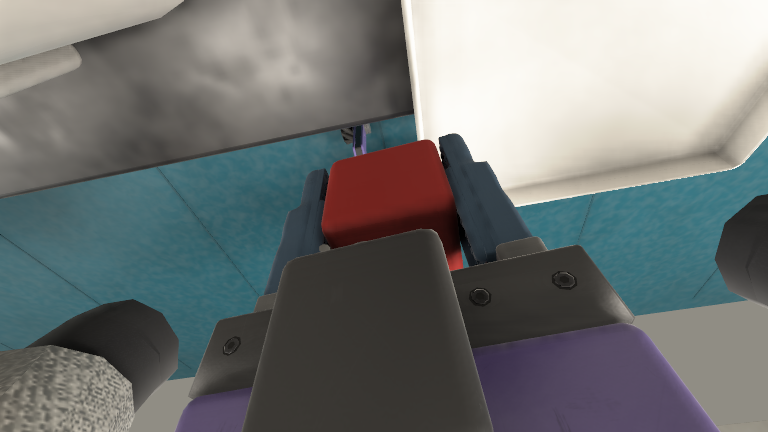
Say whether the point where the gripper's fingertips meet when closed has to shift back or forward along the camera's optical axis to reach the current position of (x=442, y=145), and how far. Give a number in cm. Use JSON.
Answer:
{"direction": "back", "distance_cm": 2.0}

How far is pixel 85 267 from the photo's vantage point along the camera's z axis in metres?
1.727

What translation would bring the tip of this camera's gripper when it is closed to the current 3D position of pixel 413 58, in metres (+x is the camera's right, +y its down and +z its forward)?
(0.020, -0.094, 0.065)

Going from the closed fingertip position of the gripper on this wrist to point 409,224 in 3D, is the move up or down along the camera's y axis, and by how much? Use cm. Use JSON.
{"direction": "down", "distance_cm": 2.4}

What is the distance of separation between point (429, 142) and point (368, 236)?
54 millimetres

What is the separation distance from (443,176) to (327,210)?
47mm

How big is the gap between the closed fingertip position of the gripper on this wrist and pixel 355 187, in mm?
36

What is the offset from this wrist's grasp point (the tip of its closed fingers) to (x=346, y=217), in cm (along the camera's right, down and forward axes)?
(-1.6, 2.2, -4.4)

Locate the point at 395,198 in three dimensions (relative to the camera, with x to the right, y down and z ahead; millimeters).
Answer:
(4, -7, 113)

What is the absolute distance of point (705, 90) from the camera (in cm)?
29.2

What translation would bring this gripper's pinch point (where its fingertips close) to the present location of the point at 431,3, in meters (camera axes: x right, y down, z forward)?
(0.033, -0.136, 0.067)

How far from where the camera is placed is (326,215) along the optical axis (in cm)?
11.6

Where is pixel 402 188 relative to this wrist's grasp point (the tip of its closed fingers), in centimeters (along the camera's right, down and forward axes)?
(0.5, 1.0, -4.0)

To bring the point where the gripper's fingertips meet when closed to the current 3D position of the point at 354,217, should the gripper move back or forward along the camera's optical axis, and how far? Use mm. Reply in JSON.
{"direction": "back", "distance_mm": 45}

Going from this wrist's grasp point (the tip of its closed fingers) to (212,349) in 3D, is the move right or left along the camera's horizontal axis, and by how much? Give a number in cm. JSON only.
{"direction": "left", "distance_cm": 4.5}

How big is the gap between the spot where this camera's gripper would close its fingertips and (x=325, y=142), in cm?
120.8

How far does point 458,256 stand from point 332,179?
0.209ft

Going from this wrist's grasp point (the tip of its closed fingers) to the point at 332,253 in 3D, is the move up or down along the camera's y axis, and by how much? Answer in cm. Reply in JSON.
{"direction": "down", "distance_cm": 2.8}

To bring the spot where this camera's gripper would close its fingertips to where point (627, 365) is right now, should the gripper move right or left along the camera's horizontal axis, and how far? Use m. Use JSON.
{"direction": "right", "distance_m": 0.038}

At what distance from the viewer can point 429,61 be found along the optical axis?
0.254 metres
